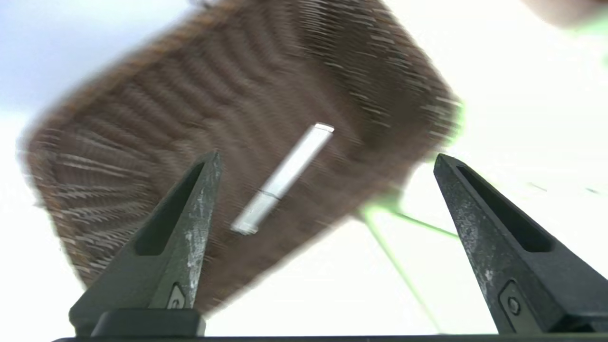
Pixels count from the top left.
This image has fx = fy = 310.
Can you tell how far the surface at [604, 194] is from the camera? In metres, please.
Roughly 0.288m from the viewpoint.
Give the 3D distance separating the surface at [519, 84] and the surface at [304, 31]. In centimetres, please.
My estimate is 23.0cm.
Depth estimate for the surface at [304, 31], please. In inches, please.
The surface at [304, 31] sits about 11.6in away.
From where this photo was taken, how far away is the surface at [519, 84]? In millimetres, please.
Estimated at 316mm.
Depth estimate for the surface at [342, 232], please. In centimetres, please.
Its depth is about 30.7cm.
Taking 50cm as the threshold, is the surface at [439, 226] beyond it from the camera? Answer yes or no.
No.
